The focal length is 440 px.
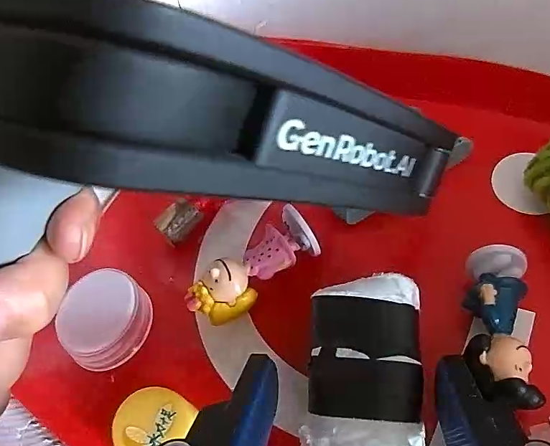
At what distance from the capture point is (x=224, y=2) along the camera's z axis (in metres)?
0.25

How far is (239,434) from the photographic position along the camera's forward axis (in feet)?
0.28

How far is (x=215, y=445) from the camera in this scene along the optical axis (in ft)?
0.27

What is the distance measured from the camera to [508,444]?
0.07m

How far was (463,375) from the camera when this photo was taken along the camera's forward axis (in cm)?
9.6

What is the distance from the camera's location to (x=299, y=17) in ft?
0.77

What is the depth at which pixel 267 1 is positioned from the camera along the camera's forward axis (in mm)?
235
